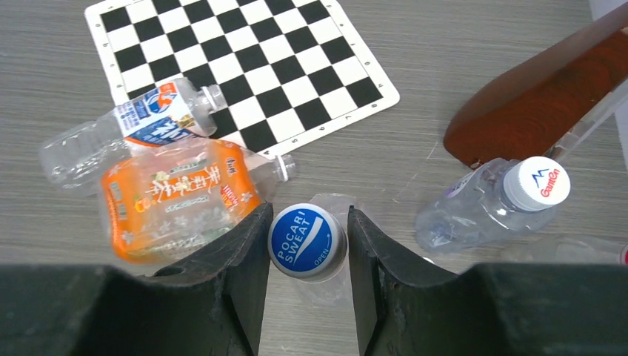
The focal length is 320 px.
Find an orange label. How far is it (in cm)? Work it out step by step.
Location: (153, 199)
Edges: (110, 223), (247, 170)
Span in pixels = √((247 - 110)² + (223 - 170)²) = 147 px
True span ≈ 13.3 cm
Distance = focal length × true span / span in pixels = 320 × 13.3 / 147 = 29.0 cm
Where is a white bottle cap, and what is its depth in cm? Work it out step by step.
Location: (537, 183)
Edges: (524, 160), (548, 207)
Span in pixels = √((548 - 524)² + (207 - 160)²) = 53 px
True span ≈ 3.1 cm
Distance = focal length × true span / span in pixels = 320 × 3.1 / 53 = 18.7 cm
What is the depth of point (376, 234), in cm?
10.7
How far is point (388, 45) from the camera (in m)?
0.440
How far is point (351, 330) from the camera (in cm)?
32.9
